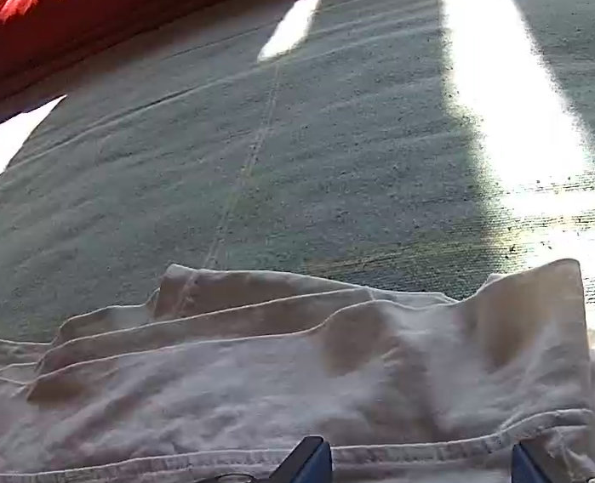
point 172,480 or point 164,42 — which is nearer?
point 172,480

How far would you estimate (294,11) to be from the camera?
55.0 centimetres

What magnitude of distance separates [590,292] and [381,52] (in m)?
0.26

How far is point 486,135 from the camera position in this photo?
11.27 inches

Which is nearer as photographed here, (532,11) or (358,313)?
(358,313)

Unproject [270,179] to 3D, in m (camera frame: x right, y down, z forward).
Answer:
(-0.014, -0.032, 0.328)

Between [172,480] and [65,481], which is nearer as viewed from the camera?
[172,480]

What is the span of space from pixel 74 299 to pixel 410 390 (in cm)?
20.7

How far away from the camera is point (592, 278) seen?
199mm

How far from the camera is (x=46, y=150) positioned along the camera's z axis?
1.788ft

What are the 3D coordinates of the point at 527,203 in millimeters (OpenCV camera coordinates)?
(90, -16, 239)

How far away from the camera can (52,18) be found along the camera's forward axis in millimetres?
746

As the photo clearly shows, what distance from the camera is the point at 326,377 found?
196 mm

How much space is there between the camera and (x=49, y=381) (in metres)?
0.26

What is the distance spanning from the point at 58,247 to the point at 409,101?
22.6 cm

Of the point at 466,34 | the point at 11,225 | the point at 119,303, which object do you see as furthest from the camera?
the point at 11,225

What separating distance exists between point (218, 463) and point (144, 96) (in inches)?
16.18

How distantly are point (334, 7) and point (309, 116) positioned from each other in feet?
0.64

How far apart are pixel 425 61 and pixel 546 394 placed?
0.863 ft

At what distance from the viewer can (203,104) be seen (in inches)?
17.95

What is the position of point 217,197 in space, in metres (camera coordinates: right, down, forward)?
(-0.043, -0.023, 0.337)

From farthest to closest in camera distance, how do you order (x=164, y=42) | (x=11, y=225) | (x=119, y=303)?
(x=164, y=42) > (x=11, y=225) > (x=119, y=303)

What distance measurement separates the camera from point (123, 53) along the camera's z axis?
0.69 m
